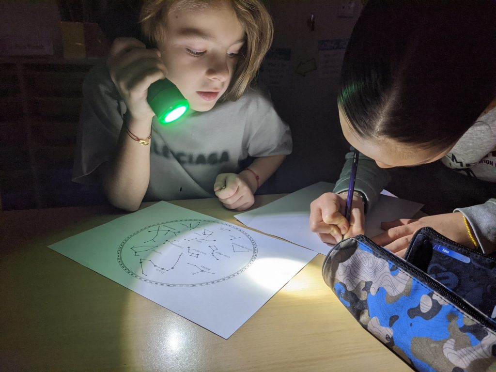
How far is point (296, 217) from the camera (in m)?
0.68
